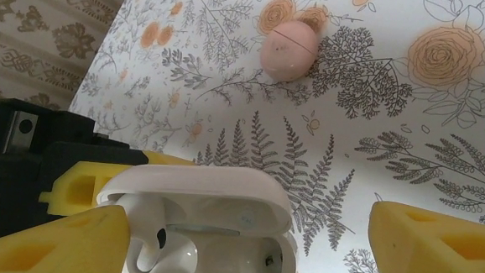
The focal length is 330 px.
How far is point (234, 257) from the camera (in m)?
0.104
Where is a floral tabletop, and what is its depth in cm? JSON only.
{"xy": [444, 2], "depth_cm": 20.7}
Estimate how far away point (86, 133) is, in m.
0.166
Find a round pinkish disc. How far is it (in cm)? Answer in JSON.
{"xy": [289, 49], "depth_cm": 24.8}
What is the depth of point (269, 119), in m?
0.263
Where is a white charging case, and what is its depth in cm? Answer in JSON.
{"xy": [205, 207], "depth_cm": 9.6}
